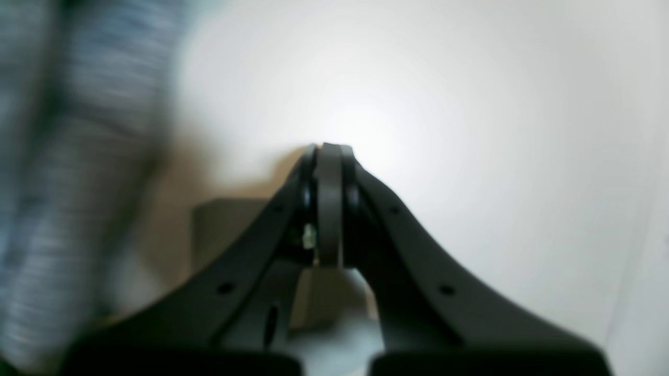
When you look at this photo, can you tell me which of the two, the spot at pixel x=132, y=151 or the spot at pixel x=503, y=231, is positioned farther away from the camera that took it? Reply in plain English.

The farther one is the spot at pixel x=503, y=231.

The spot at pixel x=480, y=125 or the spot at pixel x=330, y=203, which one's closer? Reply in plain English.

the spot at pixel x=330, y=203

Which one is closer up, the spot at pixel x=60, y=275 or the spot at pixel x=590, y=52? Reply in plain English.

I'd say the spot at pixel x=60, y=275.

